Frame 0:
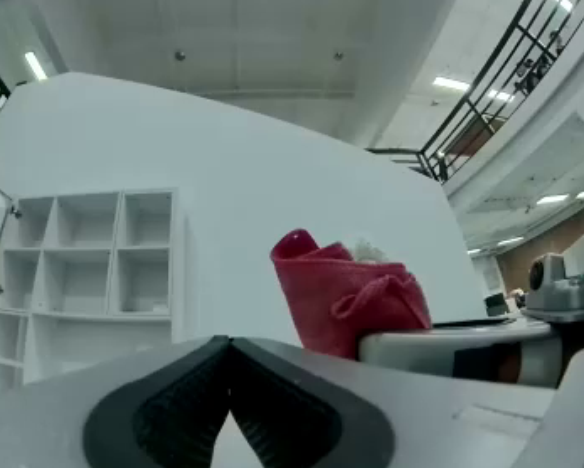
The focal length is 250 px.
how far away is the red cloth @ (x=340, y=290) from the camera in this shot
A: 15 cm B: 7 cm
A
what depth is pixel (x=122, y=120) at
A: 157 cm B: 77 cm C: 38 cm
A
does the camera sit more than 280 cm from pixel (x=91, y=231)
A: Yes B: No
B
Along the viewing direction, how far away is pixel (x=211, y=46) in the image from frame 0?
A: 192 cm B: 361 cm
B
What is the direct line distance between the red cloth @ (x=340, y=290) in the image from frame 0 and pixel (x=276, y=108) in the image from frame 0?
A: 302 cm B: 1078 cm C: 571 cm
C
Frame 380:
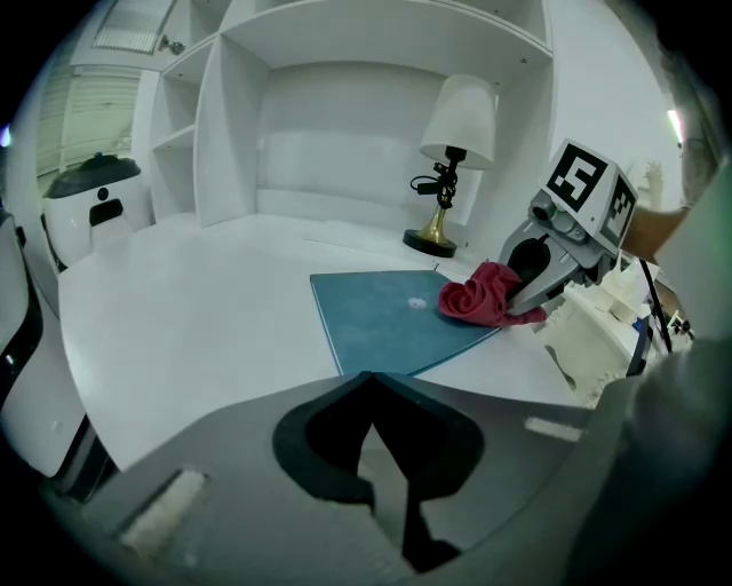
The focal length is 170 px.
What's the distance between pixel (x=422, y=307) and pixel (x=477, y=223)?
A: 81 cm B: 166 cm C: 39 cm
C
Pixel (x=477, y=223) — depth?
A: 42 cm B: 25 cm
A
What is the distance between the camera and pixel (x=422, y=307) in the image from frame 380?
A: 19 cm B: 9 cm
A
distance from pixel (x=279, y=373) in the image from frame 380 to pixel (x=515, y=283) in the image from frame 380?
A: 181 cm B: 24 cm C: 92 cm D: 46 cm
B
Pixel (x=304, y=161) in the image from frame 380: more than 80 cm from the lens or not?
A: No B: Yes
A
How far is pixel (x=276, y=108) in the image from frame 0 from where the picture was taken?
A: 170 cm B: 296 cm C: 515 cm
C
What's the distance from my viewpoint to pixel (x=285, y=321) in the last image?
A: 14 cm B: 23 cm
A
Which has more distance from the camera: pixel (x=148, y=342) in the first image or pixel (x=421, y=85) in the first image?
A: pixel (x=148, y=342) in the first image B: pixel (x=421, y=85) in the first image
B
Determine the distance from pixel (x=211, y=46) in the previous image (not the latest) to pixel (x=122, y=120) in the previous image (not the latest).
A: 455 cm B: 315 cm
B
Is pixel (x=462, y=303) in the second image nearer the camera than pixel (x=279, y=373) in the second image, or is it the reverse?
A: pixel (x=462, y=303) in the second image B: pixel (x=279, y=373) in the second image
B
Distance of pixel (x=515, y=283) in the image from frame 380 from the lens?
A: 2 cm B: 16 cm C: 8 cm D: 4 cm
B
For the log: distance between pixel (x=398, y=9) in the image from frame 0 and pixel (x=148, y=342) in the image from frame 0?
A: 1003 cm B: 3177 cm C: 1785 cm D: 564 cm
D
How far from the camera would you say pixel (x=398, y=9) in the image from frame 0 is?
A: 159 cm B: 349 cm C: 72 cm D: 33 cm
B
